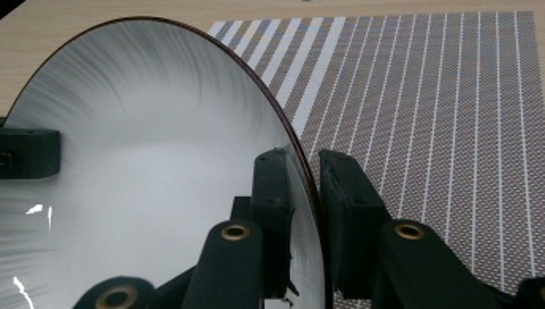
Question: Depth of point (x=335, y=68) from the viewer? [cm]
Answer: 29.1 cm.

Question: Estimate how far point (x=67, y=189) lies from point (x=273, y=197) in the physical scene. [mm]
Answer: 136 mm.

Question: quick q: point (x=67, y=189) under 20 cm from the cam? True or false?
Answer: True.

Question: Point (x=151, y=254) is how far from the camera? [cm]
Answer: 15.2 cm.

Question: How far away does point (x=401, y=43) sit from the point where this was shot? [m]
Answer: 0.290 m.

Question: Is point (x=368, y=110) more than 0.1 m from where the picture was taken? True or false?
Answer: True.

